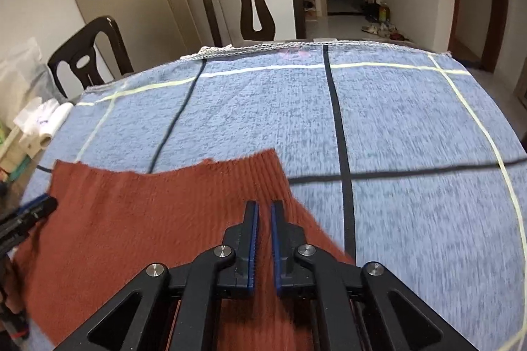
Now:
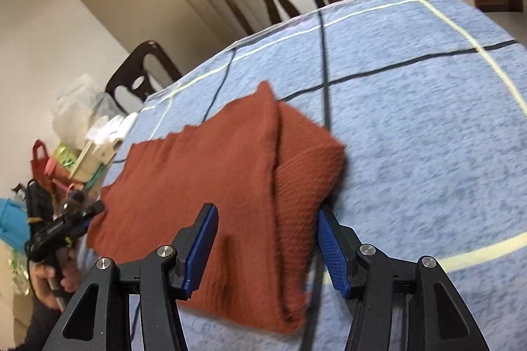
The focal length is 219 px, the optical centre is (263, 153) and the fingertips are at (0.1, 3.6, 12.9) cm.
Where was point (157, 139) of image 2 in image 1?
[88, 166]
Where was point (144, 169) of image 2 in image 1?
[69, 206]
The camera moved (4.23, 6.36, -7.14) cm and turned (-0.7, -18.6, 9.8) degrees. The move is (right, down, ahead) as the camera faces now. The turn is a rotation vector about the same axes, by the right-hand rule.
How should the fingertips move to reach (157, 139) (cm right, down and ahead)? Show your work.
Same point in image 1: (88, 166)
Lens distortion: too large to triangulate
Depth: about 31.6 cm
Right of the camera: about -16.6 cm
Down from the camera: about -2.2 cm
Offset = (right, down, depth) - fingertips = (-16.6, -2.2, 31.6) - (0.1, 3.6, 12.9) = (-16.7, -5.8, 18.7) cm
Between the fingers? no
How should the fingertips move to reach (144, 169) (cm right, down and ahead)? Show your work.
Same point in image 1: (69, 206)
Lens distortion: too large to triangulate
Depth: about 28.2 cm
Right of the camera: about -17.2 cm
Down from the camera: about 2.2 cm
Offset = (right, down, depth) - fingertips = (-17.2, 2.2, 28.2) - (0.1, 3.6, 12.9) = (-17.3, -1.4, 15.3) cm
Between the fingers? no
